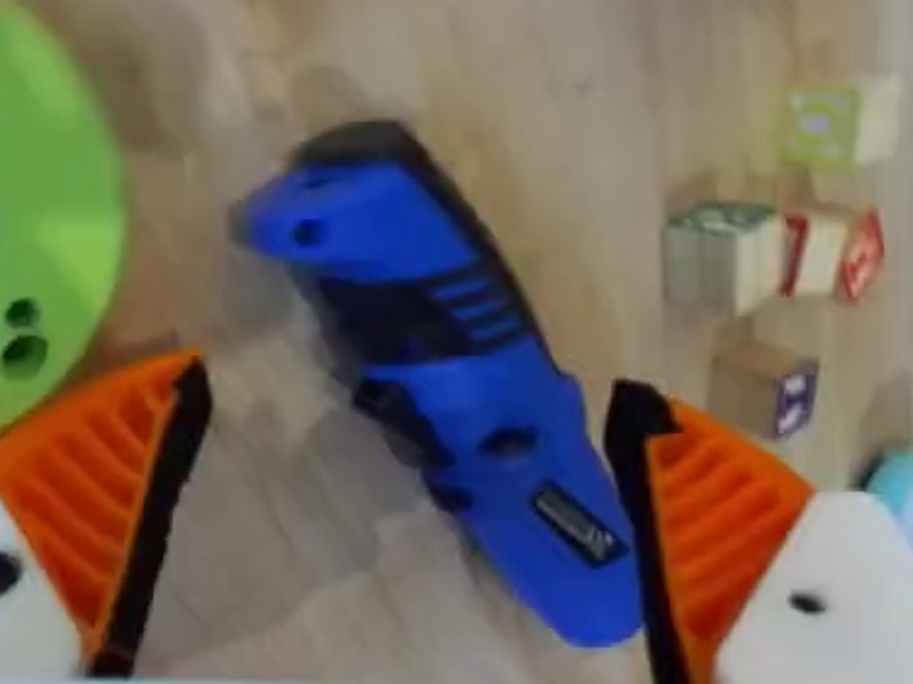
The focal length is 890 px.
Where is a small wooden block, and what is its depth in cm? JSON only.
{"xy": [763, 378], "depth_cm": 34.7}
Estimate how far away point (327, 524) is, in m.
0.255
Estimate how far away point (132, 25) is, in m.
0.181
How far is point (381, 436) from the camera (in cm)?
25.8
